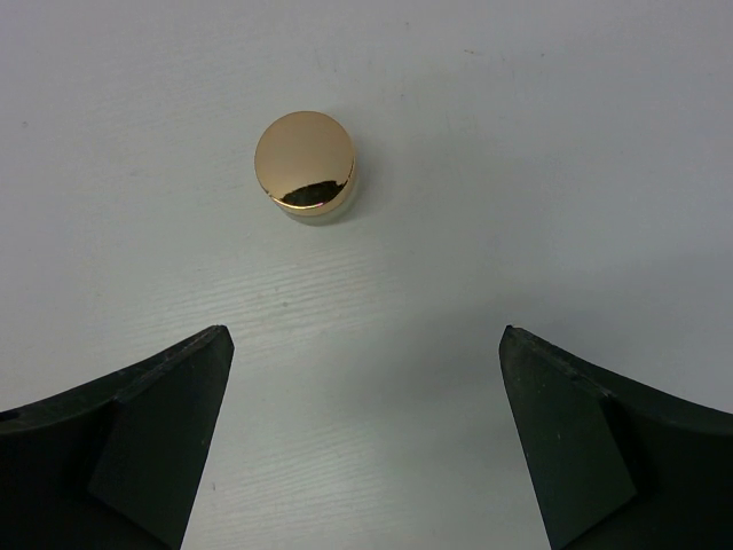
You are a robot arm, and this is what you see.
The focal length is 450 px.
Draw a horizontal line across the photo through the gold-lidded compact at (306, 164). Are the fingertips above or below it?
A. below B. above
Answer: A
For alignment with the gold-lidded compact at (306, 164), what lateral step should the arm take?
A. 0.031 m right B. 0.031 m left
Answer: B
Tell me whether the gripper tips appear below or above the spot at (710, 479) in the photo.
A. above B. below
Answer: A
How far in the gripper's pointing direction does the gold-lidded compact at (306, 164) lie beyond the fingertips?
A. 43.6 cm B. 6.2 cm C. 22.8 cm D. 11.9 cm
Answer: D
